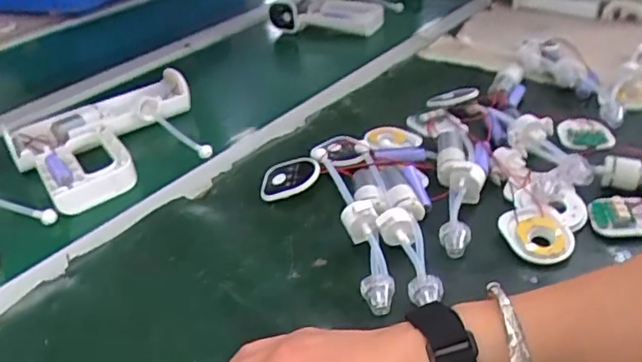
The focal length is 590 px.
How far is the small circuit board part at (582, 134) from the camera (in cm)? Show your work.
Opposite edges: (556, 134), (613, 134)
Physical span ≈ 5.8 cm
Apparent span = 613 - 556 = 57 px
Depth = focal length × physical span / apparent span = 590 × 5.8 / 57 = 60.0 cm
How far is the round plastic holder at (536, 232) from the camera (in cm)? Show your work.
Opposite edges: (500, 234), (573, 234)
Physical span ≈ 5.9 cm
Apparent span = 573 - 500 = 73 px
Depth = focal length × physical span / apparent span = 590 × 5.9 / 73 = 47.7 cm
